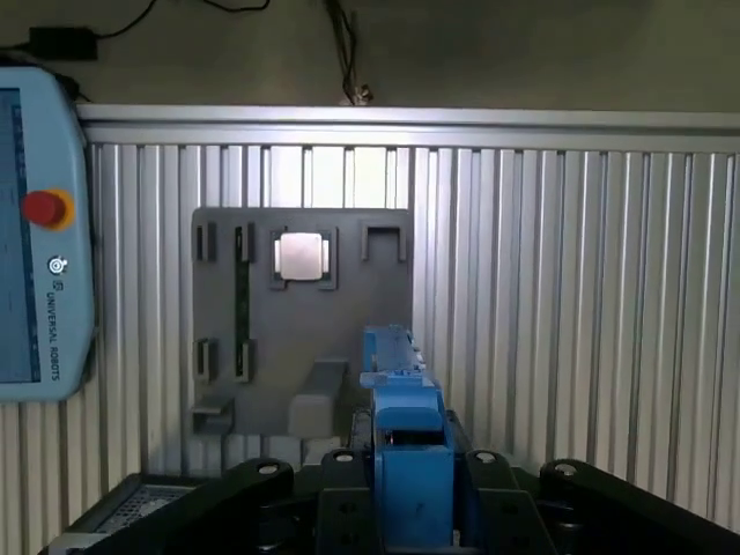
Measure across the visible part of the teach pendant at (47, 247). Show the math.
Physical span ≈ 29.1 cm
Edge pixels: (47, 72), (47, 400)
Span in the image = 400 - 72 = 328 px
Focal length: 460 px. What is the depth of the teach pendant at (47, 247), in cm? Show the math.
Depth = focal length * physical span / span in the image = 460 * 29.1 / 328 = 40.8 cm
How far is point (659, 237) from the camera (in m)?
0.428
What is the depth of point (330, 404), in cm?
29.5
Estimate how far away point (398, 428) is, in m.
0.120
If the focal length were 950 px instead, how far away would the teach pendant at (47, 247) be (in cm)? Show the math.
Depth = focal length * physical span / span in the image = 950 * 29.1 / 328 = 84.3 cm
